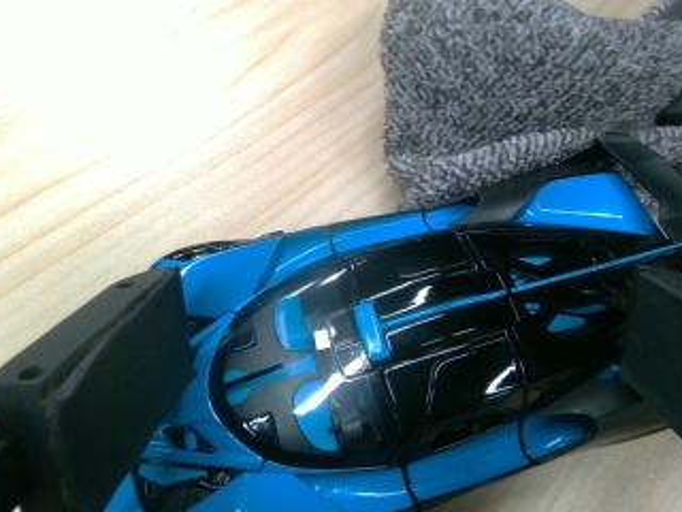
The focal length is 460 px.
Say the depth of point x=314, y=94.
16.5cm

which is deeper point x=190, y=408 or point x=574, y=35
Point x=574, y=35

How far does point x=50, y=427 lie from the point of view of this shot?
5.6cm

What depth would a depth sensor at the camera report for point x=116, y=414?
6.6cm

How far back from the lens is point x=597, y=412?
8.8cm

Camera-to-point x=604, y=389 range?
8.9cm

